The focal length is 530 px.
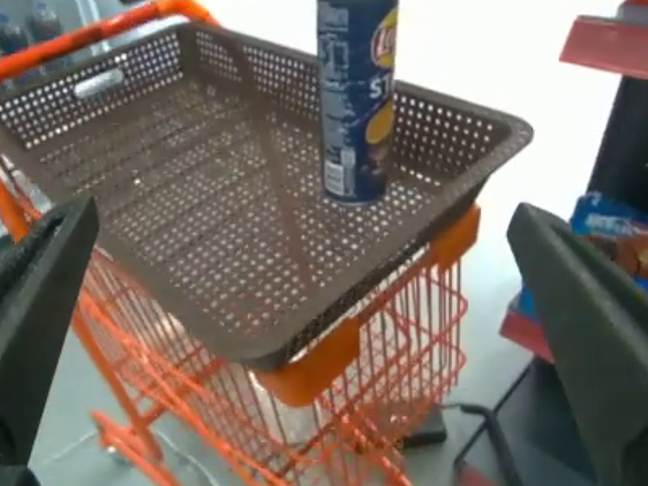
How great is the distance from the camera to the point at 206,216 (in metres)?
0.53

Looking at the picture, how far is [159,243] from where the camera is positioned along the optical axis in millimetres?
511

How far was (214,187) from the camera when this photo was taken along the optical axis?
56.1 centimetres

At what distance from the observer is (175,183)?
1.850 ft

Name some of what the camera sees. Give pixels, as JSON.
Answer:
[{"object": "can", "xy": [357, 96]}]
